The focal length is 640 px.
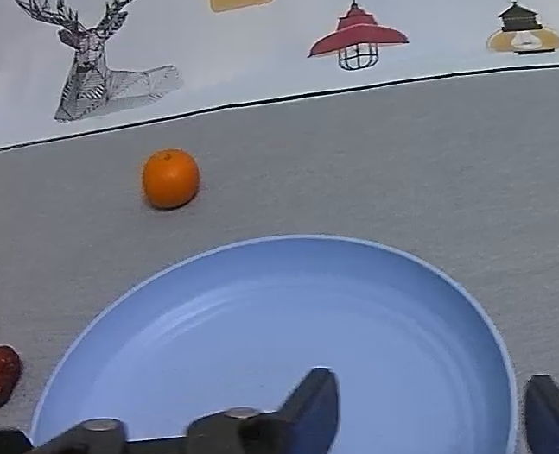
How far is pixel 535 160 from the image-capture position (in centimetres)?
36.6

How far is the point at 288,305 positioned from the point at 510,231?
12.2 centimetres

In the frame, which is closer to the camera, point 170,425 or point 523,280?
point 170,425

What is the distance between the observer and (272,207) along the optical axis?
38.8 centimetres

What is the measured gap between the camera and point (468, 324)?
25.2cm

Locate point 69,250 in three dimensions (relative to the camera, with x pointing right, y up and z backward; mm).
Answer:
(-137, -15, -404)

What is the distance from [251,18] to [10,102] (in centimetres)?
25.4

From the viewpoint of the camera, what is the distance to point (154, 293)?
314mm

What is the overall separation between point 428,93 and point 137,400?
29.7 cm

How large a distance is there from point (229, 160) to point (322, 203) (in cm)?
9.1

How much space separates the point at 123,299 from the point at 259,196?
0.124 m

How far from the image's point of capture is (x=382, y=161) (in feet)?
1.309

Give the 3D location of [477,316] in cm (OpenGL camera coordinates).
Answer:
(7.8, -3.6, -24.8)

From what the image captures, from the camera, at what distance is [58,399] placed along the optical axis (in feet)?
0.900

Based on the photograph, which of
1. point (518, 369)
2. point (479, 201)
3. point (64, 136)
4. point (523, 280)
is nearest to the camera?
point (518, 369)

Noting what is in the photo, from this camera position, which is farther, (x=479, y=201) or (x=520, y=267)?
(x=479, y=201)

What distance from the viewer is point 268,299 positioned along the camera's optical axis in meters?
0.312

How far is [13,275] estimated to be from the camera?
39.7cm

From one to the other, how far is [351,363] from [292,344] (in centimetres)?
3.0

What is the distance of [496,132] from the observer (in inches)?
15.62

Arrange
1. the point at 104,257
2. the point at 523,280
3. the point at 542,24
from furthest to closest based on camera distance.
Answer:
1. the point at 542,24
2. the point at 104,257
3. the point at 523,280

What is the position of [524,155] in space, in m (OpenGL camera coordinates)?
(0.147, 0.044, -0.370)

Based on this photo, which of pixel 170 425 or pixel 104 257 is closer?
pixel 170 425
